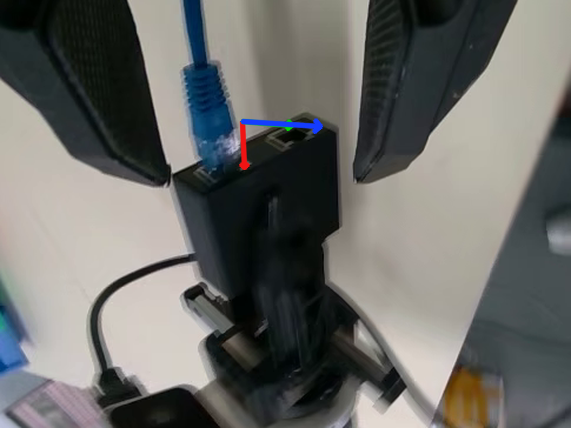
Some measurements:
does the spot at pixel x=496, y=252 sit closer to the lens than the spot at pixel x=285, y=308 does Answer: no
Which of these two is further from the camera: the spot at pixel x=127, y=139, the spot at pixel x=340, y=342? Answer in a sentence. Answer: Between the spot at pixel x=127, y=139 and the spot at pixel x=340, y=342, the one lying at greater depth is the spot at pixel x=340, y=342.
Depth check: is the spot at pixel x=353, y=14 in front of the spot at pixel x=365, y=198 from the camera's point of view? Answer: yes
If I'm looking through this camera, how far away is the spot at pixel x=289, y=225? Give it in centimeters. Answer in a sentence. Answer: Relative to the camera, the spot at pixel x=289, y=225 sits at a depth of 15.3 centimeters.
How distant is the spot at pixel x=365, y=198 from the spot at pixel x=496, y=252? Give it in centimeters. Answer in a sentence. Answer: As the crow flies, the spot at pixel x=496, y=252 to the spot at pixel x=365, y=198 is 8.4 centimeters.
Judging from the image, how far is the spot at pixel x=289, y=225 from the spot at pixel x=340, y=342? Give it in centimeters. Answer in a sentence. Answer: The actual distance between the spot at pixel x=289, y=225 and the spot at pixel x=340, y=342 is close to 6.6 centimeters.
